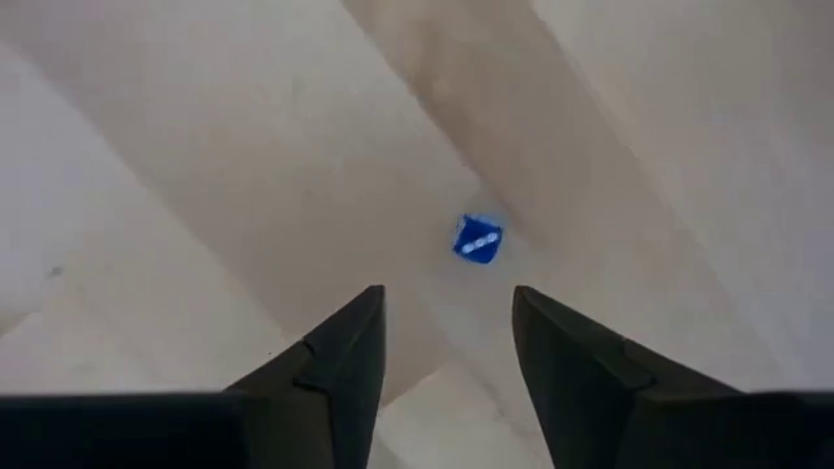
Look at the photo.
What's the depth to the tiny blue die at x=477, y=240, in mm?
148 millimeters.
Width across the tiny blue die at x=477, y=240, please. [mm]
15 millimeters, roughly.
